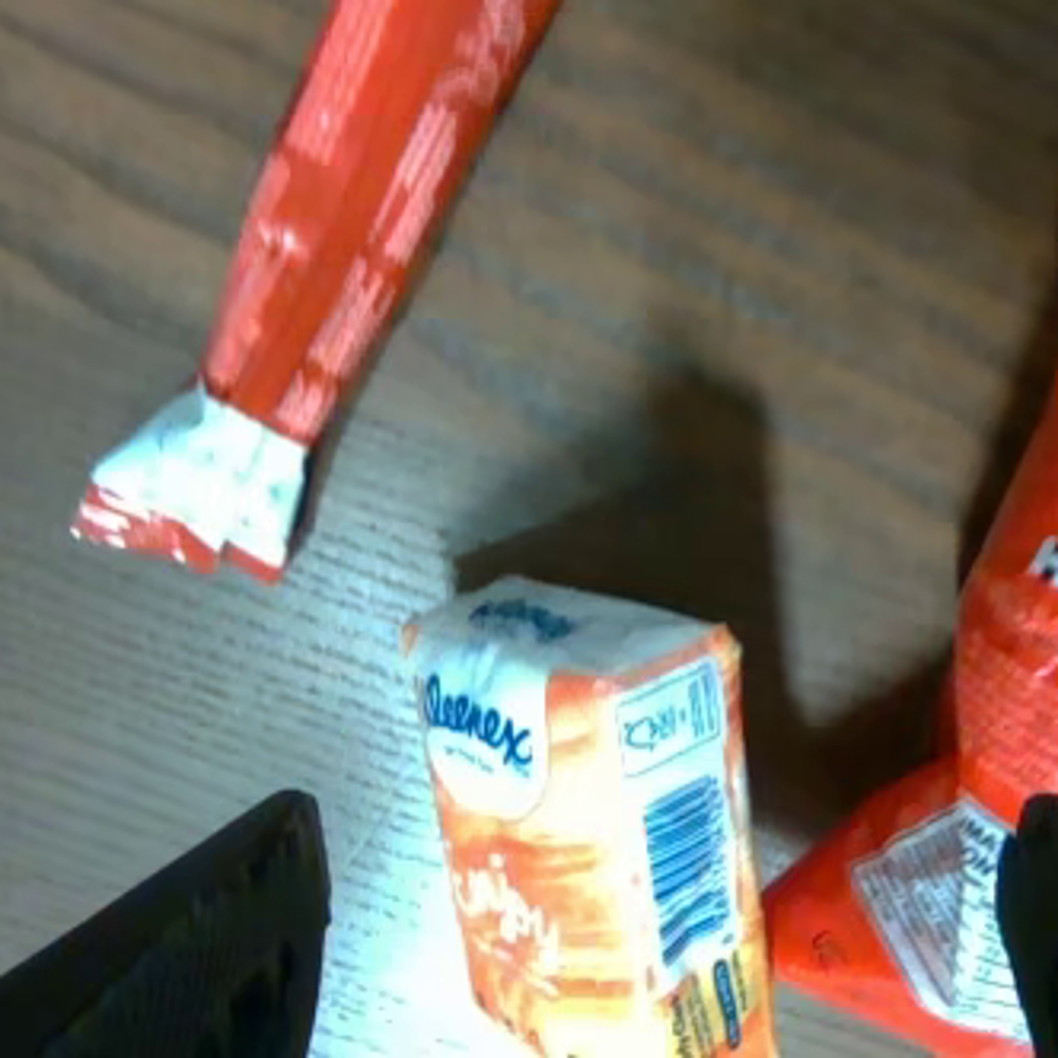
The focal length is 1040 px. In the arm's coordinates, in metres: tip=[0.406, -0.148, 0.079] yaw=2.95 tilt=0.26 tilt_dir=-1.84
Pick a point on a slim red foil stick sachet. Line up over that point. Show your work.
Slim red foil stick sachet: pixel (377, 202)
Going straight down, the gripper lands at: (641, 697)
Error right in the picture: about -0.040 m
Error up in the picture: about 0.063 m
Picture right, in the arm's axes = (cos(yaw), sin(yaw)) = (cos(2.95), sin(2.95)) = (-0.982, 0.190)
Picture up, in the arm's axes = (-sin(yaw), cos(yaw)) = (-0.190, -0.982)
Move = error right * picture right + error up * picture up = -0.040 * (-0.982, 0.190) + 0.063 * (-0.190, -0.982) = (0.027, -0.069) m
New position = tip + move = (0.406, -0.148) + (0.027, -0.069) = (0.433, -0.217) m
Distance to move = sqrt(0.027^2 + (-0.069)^2) = 0.074 m
Lined up already (within 0.02 m)? 0.074 >= 0.02, so no
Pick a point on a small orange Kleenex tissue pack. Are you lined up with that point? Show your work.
Small orange Kleenex tissue pack: pixel (600, 839)
Going straight down, the gripper lands at: (641, 697)
Error right in the picture: about -0.005 m
Error up in the picture: about -0.019 m
Picture right, in the arm's axes = (cos(yaw), sin(yaw)) = (cos(2.95), sin(2.95)) = (-0.982, 0.190)
Picture up, in the arm's axes = (-sin(yaw), cos(yaw)) = (-0.190, -0.982)
Move = error right * picture right + error up * picture up = -0.005 * (-0.982, 0.190) + (-0.019) * (-0.190, -0.982) = (0.009, 0.018) m
New position = tip + move = (0.406, -0.148) + (0.009, 0.018) = (0.415, -0.130) m
Distance to move = sqrt(0.009^2 + 0.018^2) = 0.02012 m
Lined up (within 0.02 m)? 0.02012 >= 0.02, so no
